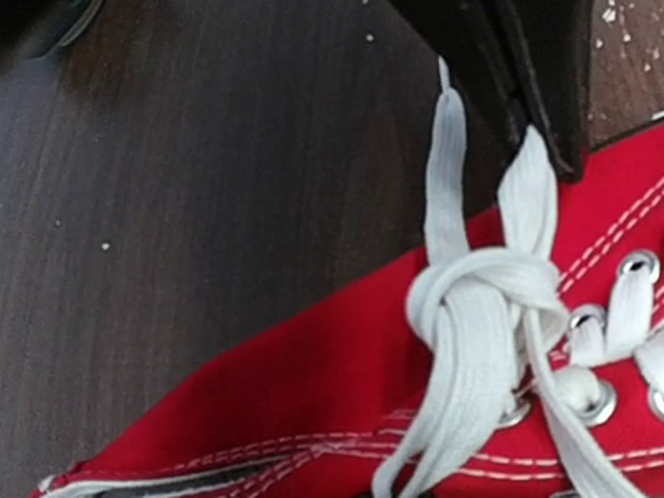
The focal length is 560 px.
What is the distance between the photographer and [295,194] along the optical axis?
0.200 m

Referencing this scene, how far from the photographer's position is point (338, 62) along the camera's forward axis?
21.1 centimetres

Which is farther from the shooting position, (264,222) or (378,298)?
(264,222)

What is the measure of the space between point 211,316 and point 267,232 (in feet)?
0.123

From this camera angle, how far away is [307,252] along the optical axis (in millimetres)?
189

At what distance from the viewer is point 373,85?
0.198 metres

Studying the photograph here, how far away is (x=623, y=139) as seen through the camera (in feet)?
0.387

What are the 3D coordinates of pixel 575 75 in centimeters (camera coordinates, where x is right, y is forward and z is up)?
(4.2, 8.6, 3.0)

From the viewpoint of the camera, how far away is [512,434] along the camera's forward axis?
0.086m

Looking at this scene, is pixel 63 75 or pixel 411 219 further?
pixel 63 75

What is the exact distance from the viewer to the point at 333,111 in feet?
0.668

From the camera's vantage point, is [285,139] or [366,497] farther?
[285,139]

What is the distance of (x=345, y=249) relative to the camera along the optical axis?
0.181 m

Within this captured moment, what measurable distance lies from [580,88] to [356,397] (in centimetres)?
8.1

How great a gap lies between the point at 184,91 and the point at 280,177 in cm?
8.8

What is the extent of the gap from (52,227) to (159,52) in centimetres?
11.2

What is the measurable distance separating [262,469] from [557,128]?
0.311 feet

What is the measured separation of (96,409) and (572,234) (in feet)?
0.656

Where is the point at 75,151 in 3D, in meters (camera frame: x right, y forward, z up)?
(-0.148, 0.295, 0.054)

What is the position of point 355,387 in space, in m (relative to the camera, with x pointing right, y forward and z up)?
(0.005, 0.124, -0.032)

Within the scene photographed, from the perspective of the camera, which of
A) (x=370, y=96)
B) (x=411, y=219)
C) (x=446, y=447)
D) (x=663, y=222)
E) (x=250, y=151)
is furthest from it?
(x=250, y=151)

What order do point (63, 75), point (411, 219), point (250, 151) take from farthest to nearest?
point (63, 75)
point (250, 151)
point (411, 219)

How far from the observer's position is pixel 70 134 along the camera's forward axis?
305 mm
